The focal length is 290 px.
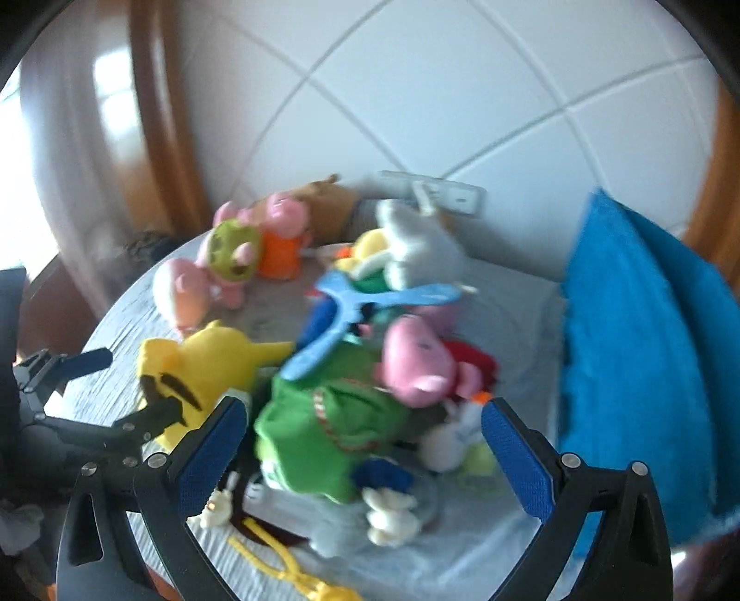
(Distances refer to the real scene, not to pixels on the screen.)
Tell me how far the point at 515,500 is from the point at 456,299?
315 millimetres

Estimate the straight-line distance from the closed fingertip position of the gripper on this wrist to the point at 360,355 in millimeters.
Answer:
250

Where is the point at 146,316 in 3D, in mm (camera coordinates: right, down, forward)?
(-546, 1, 561)

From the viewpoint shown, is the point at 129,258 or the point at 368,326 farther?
the point at 129,258

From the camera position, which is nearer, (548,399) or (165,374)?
(165,374)

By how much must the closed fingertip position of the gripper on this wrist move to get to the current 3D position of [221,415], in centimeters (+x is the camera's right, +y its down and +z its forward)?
(-5.2, -0.1, -4.1)

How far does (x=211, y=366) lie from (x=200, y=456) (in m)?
0.319

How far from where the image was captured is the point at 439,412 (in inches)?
15.84

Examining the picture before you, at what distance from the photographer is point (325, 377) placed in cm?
34.2

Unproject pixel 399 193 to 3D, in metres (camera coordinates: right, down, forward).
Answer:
(0.089, -0.312, 0.674)

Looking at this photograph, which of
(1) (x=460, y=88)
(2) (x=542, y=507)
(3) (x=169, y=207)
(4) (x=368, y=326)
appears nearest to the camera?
(2) (x=542, y=507)

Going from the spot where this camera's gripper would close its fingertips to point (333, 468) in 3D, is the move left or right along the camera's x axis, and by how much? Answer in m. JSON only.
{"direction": "left", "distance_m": 0.035}

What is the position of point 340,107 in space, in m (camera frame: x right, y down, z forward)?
(-0.059, -0.504, 0.555)

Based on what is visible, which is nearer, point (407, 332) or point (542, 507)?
point (542, 507)

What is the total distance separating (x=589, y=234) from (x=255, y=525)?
0.704m

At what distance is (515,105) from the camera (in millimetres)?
423

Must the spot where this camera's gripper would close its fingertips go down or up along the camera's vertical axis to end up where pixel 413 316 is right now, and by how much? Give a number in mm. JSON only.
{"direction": "up", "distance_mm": 35}

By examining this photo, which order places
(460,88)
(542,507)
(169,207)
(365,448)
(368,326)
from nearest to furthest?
(542,507)
(365,448)
(368,326)
(460,88)
(169,207)

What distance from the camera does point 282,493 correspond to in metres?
0.297

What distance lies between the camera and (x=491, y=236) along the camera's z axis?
2.217 feet

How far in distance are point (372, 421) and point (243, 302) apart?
1.319ft

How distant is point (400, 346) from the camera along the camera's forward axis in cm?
34.6

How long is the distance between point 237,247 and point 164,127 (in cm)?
59.5

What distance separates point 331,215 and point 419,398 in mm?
449

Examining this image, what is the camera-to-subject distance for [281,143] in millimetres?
665

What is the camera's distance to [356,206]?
63.0 centimetres

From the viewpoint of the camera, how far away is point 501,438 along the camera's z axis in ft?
0.293
